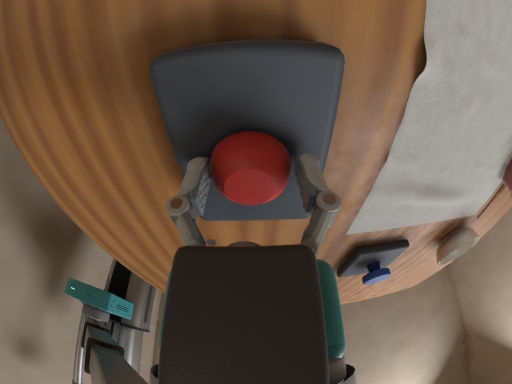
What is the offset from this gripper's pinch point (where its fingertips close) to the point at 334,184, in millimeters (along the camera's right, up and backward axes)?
(84, -5, -77)

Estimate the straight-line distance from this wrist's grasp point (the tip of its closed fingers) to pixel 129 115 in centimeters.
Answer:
11.8

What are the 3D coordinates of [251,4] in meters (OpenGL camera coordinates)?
(-0.003, 0.113, -0.082)

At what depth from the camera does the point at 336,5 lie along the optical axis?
77mm

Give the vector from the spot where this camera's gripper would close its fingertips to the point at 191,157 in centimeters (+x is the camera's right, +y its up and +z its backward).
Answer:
(-4.2, 1.0, -0.8)

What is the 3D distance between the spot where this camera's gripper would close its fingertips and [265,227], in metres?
0.150

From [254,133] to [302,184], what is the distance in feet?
0.127

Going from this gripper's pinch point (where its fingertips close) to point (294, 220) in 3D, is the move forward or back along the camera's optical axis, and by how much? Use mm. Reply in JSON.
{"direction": "forward", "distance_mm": 125}

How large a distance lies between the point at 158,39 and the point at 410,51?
0.598 feet

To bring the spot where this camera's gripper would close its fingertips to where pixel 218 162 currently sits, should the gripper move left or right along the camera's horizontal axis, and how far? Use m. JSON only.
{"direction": "left", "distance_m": 0.019}

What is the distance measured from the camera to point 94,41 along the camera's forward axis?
81 millimetres

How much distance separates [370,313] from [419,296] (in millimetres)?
884

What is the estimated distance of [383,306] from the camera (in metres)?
1.873

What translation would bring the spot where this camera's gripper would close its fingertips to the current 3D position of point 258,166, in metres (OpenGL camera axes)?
(0.003, 0.000, 0.016)

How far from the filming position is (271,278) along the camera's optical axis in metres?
0.035

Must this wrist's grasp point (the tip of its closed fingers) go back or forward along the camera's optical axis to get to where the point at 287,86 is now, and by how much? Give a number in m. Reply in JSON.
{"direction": "back", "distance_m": 0.026}

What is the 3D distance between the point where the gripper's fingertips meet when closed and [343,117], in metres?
0.088

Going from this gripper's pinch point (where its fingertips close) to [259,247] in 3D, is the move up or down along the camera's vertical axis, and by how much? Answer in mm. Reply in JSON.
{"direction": "down", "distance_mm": 25}

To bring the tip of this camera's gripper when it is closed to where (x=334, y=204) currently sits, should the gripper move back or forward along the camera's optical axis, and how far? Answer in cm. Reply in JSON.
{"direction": "back", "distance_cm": 3.1}

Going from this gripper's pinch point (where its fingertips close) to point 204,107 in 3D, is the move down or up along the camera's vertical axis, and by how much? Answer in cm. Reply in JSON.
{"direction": "up", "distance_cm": 3.4}
